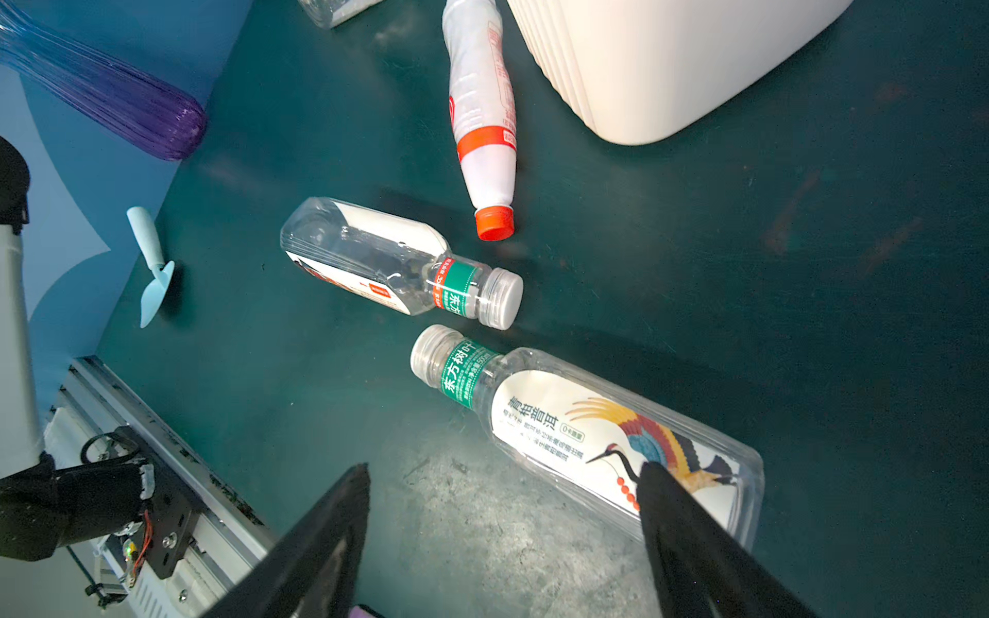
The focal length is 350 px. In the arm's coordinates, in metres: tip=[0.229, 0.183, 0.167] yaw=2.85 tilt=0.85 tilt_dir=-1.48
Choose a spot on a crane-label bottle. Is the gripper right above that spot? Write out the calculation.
Crane-label bottle: pixel (589, 423)
Spot straight below the gripper: (563, 447)
Offset right in the image ≈ 0.013 m
Offset up in the image ≈ 0.011 m
Image right, in the arm's axes = (cos(yaw), sin(yaw)) = (cos(2.85), sin(2.85)) = (-0.958, 0.287)
Image up, in the arm's axes = (-sin(yaw), cos(yaw)) = (-0.287, -0.958)
Move = offset right × image right + offset up × image up = 0.013 × (-0.958, 0.287) + 0.011 × (-0.287, -0.958) = (-0.016, -0.007) m
Goal = tip + move = (0.229, 0.183) + (-0.016, -0.007) = (0.213, 0.176) m
Length of the move = √((-0.016)² + (-0.007)²) = 0.017 m
Lined up (within 0.02 m)? 0.017 < 0.02, so yes
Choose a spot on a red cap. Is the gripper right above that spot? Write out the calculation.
Red cap: pixel (495, 224)
Spot straight below the gripper: (563, 447)
Offset right in the image ≈ -0.052 m
Offset up in the image ≈ 0.144 m
Image right, in the arm's axes = (cos(yaw), sin(yaw)) = (cos(2.85), sin(2.85)) = (-0.958, 0.287)
Image up, in the arm's axes = (-sin(yaw), cos(yaw)) = (-0.287, -0.958)
Move = offset right × image right + offset up × image up = -0.052 × (-0.958, 0.287) + 0.144 × (-0.287, -0.958) = (0.008, -0.153) m
Goal = tip + move = (0.229, 0.183) + (0.008, -0.153) = (0.237, 0.030) m
Length of the move = √(0.008² + (-0.153)²) = 0.153 m
Lined up (within 0.02 m)? 0.153 ≥ 0.02, so no
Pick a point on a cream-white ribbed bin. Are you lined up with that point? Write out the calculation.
Cream-white ribbed bin: pixel (668, 70)
Spot straight below the gripper: (563, 447)
Offset right in the image ≈ 0.073 m
Offset up in the image ≈ 0.185 m
Image right, in the arm's axes = (cos(yaw), sin(yaw)) = (cos(2.85), sin(2.85)) = (-0.958, 0.287)
Image up, in the arm's axes = (-sin(yaw), cos(yaw)) = (-0.287, -0.958)
Move = offset right × image right + offset up × image up = 0.073 × (-0.958, 0.287) + 0.185 × (-0.287, -0.958) = (-0.123, -0.156) m
Goal = tip + move = (0.229, 0.183) + (-0.123, -0.156) = (0.106, 0.027) m
Length of the move = √((-0.123)² + (-0.156)²) = 0.199 m
Lined up (within 0.02 m)? 0.199 ≥ 0.02, so no
